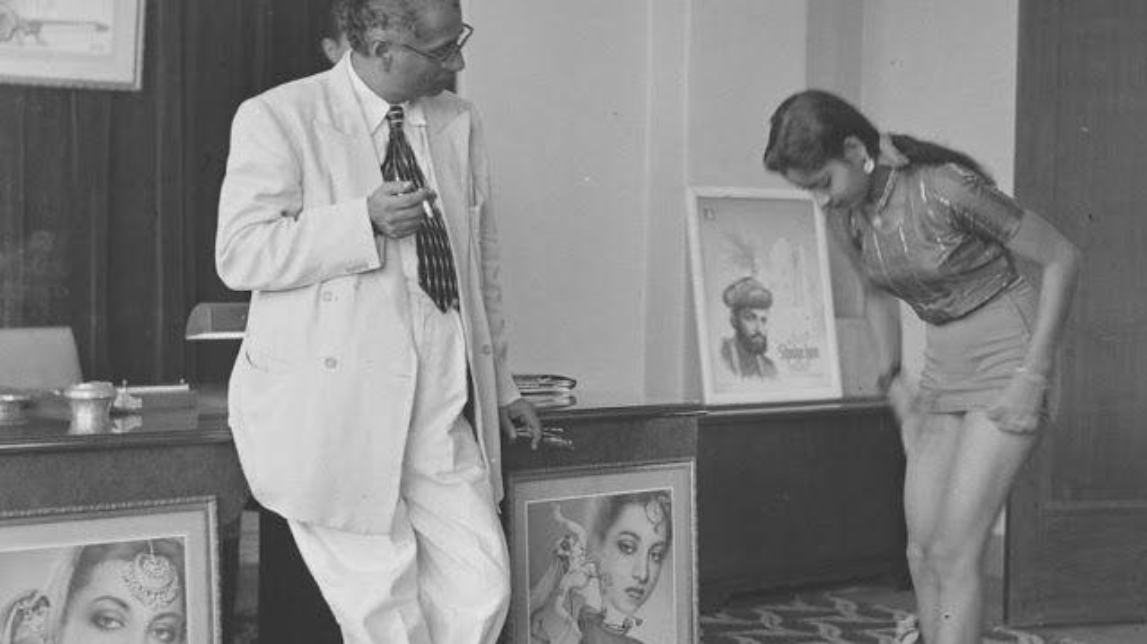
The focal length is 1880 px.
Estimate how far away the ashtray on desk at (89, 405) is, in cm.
390.0
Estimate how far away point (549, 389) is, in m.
4.605
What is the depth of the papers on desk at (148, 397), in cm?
428.5
